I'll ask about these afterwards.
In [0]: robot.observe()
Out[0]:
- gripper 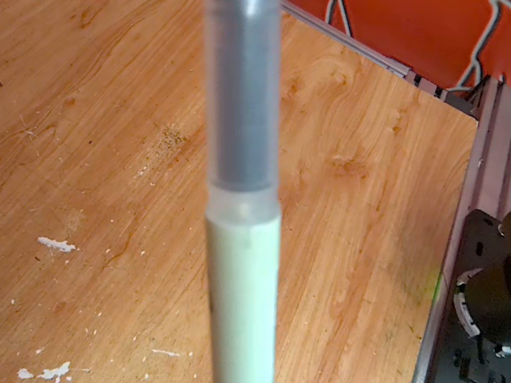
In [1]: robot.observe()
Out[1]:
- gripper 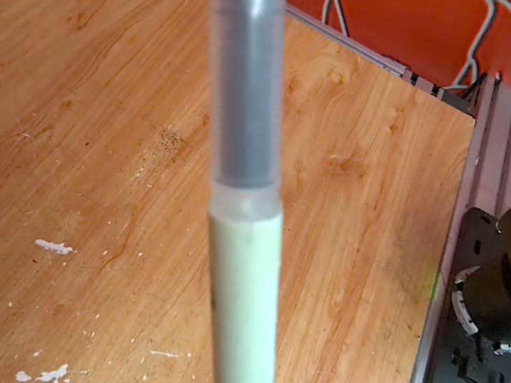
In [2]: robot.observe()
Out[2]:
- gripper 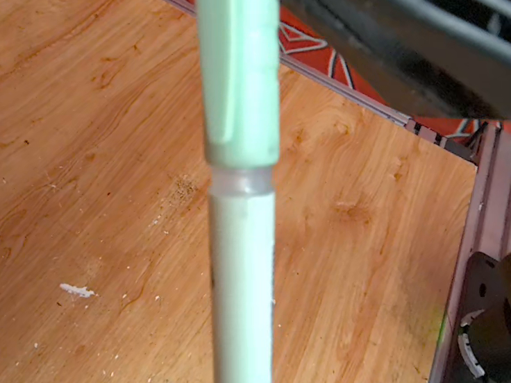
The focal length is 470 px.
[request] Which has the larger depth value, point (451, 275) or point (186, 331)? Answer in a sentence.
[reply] Between point (451, 275) and point (186, 331), the object deeper in the scene is point (451, 275).
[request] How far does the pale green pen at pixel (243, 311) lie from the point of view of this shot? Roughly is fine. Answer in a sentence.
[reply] The pale green pen at pixel (243, 311) has a depth from the camera of 8cm.
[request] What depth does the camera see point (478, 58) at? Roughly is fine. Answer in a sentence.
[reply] The range from the camera to point (478, 58) is 9cm.
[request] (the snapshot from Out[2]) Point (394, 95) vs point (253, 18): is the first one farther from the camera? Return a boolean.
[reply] True
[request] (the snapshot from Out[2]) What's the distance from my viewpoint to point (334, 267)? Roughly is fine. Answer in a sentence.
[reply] The distance from the camera to point (334, 267) is 45cm.
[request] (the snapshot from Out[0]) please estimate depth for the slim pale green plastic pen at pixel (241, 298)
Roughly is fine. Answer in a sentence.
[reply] The distance between the lens and the slim pale green plastic pen at pixel (241, 298) is 8cm.
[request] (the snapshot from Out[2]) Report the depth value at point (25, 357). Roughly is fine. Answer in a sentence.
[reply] In camera coordinates, point (25, 357) has a depth of 35cm.
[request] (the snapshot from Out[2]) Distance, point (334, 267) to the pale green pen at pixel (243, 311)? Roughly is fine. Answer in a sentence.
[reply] A string stretched from point (334, 267) to the pale green pen at pixel (243, 311) would measure 39cm.
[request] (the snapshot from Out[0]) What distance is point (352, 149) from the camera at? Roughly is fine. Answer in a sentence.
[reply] The camera is separated from point (352, 149) by 49cm.
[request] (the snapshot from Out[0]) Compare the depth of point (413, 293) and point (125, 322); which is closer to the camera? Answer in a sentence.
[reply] Looking at point (413, 293) and point (125, 322), the camera sits closer to point (125, 322).
